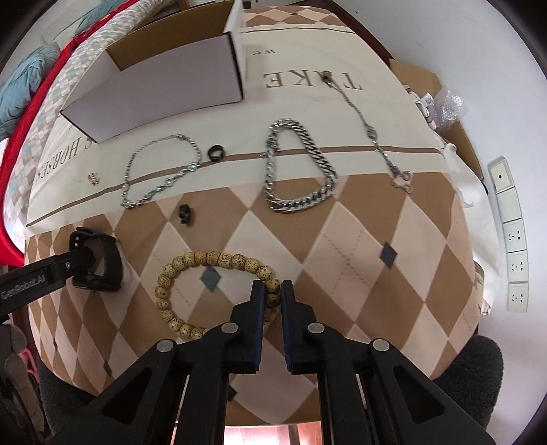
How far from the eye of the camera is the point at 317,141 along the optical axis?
0.149 meters

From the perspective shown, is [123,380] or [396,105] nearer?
[123,380]

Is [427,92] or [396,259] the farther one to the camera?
[427,92]

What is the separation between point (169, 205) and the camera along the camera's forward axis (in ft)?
0.473

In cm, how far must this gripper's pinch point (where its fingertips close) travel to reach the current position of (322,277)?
3.2

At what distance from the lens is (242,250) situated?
13.6 cm

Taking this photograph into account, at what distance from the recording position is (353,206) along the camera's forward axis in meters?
0.138

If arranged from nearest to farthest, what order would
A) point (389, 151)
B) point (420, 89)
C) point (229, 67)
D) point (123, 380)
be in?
point (123, 380) < point (229, 67) < point (389, 151) < point (420, 89)

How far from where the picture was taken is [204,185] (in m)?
0.146

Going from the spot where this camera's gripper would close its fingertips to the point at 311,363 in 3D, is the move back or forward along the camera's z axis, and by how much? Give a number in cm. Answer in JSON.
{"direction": "back", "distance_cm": 6.7}

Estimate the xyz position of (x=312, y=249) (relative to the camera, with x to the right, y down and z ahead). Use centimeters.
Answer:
(2.6, 1.1, 13.4)

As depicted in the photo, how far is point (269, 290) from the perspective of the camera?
5.01 inches

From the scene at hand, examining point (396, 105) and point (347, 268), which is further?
point (396, 105)

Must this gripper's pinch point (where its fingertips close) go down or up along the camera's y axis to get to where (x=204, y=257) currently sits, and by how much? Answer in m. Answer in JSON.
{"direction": "up", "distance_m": 0.020}

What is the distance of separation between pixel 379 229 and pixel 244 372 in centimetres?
12.3

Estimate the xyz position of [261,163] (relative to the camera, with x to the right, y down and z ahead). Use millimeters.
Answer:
(-8, -50, 147)

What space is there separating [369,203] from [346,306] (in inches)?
2.87

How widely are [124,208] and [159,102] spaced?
0.320ft

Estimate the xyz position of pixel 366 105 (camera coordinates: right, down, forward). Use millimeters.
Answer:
(88, -118, 156)

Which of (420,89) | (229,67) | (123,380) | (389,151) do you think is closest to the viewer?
(123,380)

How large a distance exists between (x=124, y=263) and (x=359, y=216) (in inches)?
7.16

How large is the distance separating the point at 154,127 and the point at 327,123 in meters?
0.157

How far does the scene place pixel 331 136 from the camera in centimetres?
14.9

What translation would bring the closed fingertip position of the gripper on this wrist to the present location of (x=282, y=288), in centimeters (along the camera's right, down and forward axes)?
(0.4, -0.6, -1.6)

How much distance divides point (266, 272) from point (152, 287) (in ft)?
0.281

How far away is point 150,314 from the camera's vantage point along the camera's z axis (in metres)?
0.129

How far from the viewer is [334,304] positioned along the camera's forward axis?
0.415ft
